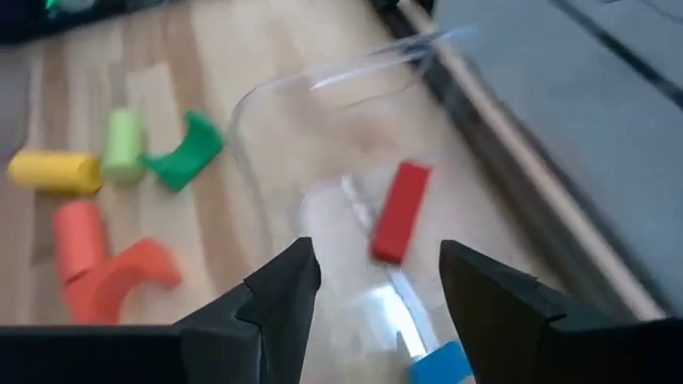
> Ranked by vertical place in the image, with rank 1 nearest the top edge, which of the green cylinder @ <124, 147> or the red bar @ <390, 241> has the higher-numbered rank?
the red bar
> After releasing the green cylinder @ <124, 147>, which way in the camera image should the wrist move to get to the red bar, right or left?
right
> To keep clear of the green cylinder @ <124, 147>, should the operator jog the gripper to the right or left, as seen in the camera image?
right
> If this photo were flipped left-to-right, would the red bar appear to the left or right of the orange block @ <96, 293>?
left
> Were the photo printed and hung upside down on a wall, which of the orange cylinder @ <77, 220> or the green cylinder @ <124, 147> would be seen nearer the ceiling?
the orange cylinder
